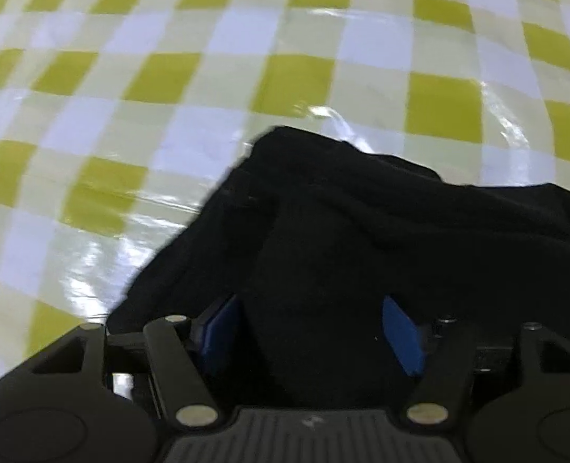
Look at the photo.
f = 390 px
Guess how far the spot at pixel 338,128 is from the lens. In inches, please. Looks like 9.9 inches.
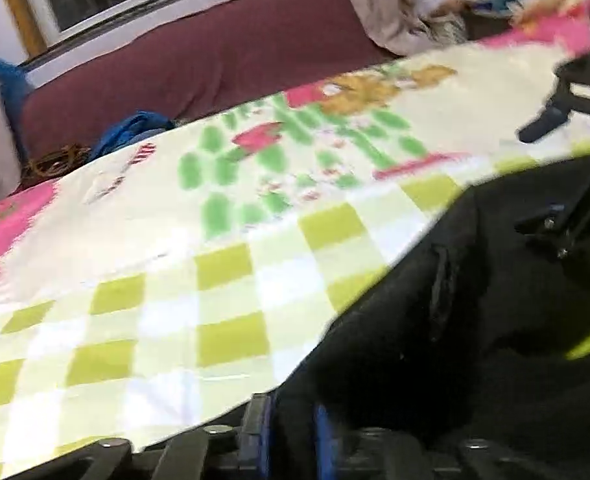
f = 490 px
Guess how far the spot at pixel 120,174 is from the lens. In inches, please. Looks like 36.0 inches.
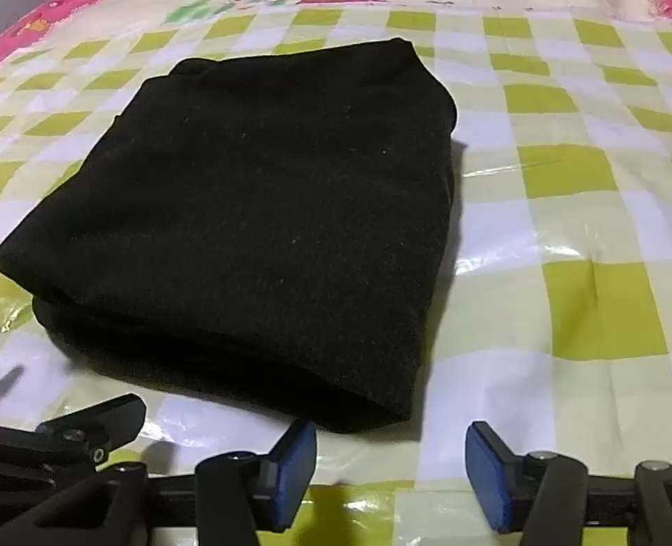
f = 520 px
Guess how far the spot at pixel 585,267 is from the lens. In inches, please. Looks like 9.0 inches.
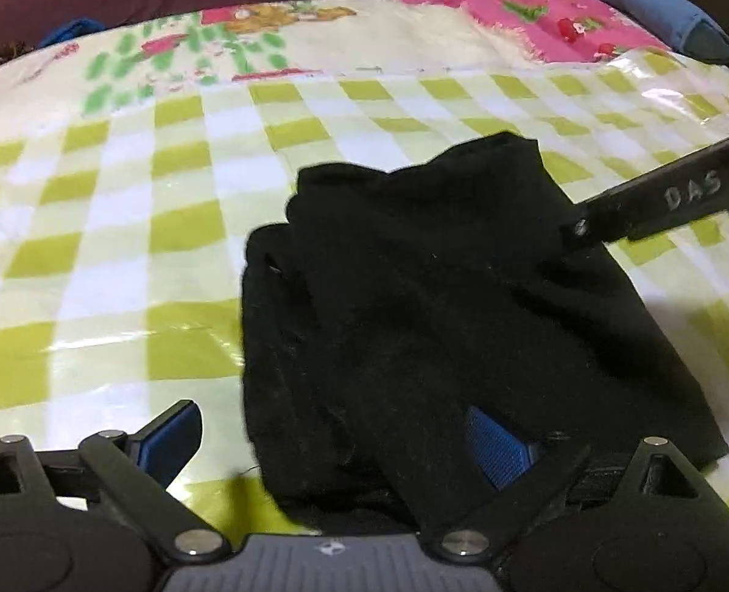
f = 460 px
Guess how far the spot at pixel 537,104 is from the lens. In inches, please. Looks like 21.3 inches.
